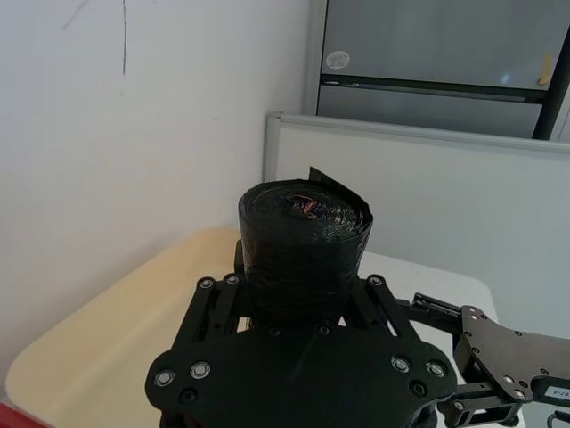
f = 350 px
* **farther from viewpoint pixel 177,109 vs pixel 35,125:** pixel 177,109
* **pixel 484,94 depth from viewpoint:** 37 in
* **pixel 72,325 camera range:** 13 in
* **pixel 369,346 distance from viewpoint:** 4 in
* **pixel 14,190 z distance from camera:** 13 in
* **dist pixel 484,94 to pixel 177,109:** 32 in
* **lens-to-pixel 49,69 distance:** 13 in
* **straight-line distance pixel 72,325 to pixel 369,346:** 13 in
